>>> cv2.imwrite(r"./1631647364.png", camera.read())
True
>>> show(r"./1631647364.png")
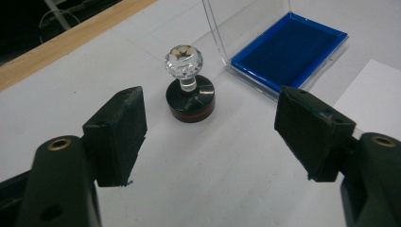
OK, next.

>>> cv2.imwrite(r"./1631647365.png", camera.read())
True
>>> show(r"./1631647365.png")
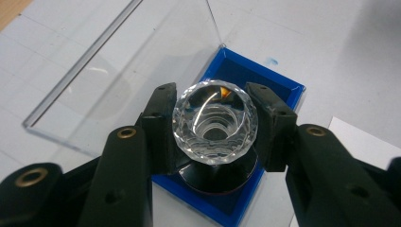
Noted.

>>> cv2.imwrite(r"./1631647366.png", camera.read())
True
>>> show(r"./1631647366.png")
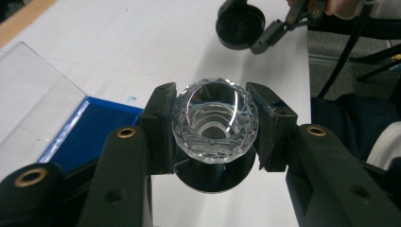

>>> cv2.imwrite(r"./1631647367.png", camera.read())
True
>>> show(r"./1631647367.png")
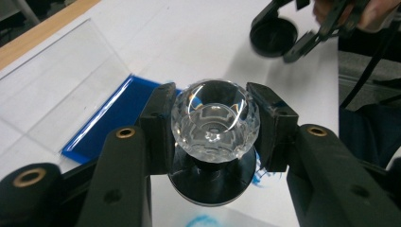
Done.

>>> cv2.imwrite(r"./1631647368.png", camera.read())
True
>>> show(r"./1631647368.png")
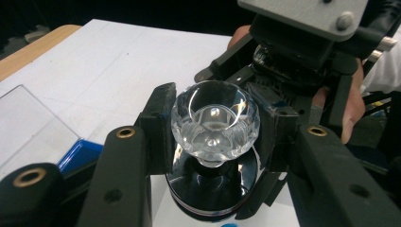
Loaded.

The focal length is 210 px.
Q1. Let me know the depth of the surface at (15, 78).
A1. The surface at (15, 78) has a depth from the camera of 14.0 in.

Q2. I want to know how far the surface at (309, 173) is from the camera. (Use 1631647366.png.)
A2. As far as I can tell, the surface at (309, 173) is 2.6 in from the camera.

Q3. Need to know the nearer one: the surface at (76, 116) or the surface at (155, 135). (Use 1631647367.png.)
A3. Of the surface at (76, 116) and the surface at (155, 135), nearest the camera position is the surface at (155, 135).

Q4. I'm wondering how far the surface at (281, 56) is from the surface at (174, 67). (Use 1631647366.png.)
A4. From the surface at (174, 67) to the surface at (281, 56) it is 6.3 in.

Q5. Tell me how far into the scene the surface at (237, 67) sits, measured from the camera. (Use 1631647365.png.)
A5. Looking through the camera, the surface at (237, 67) is about 7.4 in away.

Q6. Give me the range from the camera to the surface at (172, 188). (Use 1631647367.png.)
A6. From the lens, the surface at (172, 188) is about 8.2 in away.

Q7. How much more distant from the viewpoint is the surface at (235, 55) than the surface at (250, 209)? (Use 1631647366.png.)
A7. Taking the surface at (250, 209) as the reference, the surface at (235, 55) is farther away by 4.7 in.

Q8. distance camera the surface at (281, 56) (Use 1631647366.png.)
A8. The camera sees the surface at (281, 56) at a depth of 12.1 in.

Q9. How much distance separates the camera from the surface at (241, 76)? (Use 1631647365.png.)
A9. The estimated depth of the surface at (241, 76) from the camera is 7.2 in.

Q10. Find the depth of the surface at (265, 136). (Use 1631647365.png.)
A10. The photo places the surface at (265, 136) at a depth of 3.4 in.

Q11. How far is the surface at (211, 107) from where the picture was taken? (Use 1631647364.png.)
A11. The camera's distance to the surface at (211, 107) comes out to 8.7 in.

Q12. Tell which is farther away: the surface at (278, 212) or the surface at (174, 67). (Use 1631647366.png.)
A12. From the camera's viewpoint, the farther of the surface at (278, 212) and the surface at (174, 67) is the surface at (174, 67).

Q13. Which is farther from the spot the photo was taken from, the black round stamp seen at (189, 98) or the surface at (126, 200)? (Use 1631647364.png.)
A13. Looking at the black round stamp seen at (189, 98) and the surface at (126, 200), the one further back is the black round stamp seen at (189, 98).

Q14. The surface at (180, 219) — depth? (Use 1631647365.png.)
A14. In camera coordinates, the surface at (180, 219) has a depth of 6.3 in.

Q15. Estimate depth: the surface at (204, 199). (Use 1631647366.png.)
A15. Seen from the camera, the surface at (204, 199) lies at a depth of 7.9 in.

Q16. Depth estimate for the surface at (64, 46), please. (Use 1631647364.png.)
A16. The distance between the lens and the surface at (64, 46) is 14.0 in.

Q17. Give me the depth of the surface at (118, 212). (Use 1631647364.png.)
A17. The estimated depth of the surface at (118, 212) from the camera is 7.1 in.

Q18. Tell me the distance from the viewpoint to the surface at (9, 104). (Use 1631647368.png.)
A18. The surface at (9, 104) is at a depth of 7.6 in.

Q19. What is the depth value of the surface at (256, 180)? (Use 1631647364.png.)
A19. Along the camera's viewing axis, the surface at (256, 180) is 7.3 in out.

